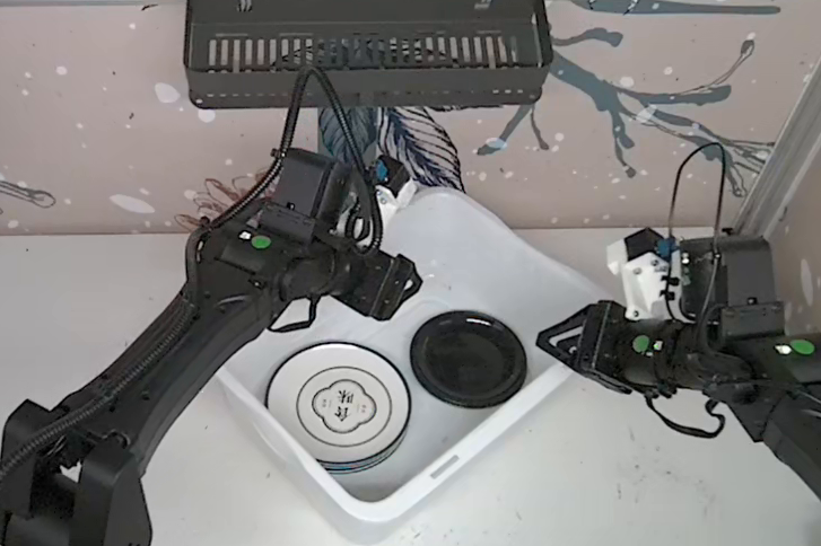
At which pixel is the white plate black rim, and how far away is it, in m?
(345, 402), 1.027 m
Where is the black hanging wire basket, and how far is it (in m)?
(243, 47), 0.956 m
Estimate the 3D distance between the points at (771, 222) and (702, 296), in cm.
68.8
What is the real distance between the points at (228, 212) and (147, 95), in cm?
46.3
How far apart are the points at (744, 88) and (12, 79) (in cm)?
95.6
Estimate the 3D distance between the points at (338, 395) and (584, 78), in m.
0.528
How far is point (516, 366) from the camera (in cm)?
105.1
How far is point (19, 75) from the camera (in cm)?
107.1
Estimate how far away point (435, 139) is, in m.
1.162
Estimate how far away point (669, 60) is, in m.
1.053
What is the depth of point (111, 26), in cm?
101.7
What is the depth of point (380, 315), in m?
0.812
